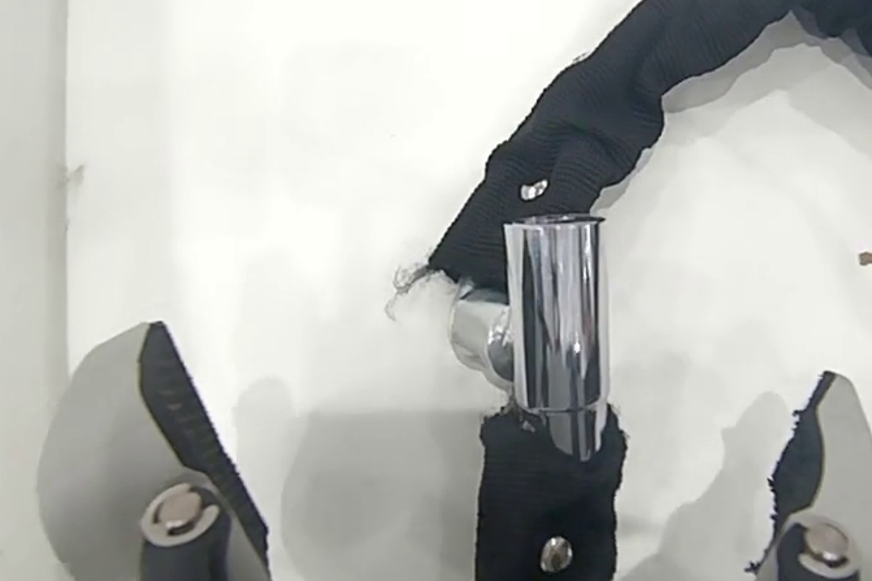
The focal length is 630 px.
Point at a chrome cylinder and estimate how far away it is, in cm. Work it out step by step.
Pixel: (556, 271)
Opposite edges: (552, 216), (564, 452)
Apparent span = √((564 − 552)² + (452 − 216)²) = 236 px
Real span ≈ 4.2 cm
Depth = focal length × real span ÷ apparent span = 630 × 4.2 ÷ 236 = 11.2 cm
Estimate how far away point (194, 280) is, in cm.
15.5
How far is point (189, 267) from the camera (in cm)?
15.6
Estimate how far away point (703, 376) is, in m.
0.141
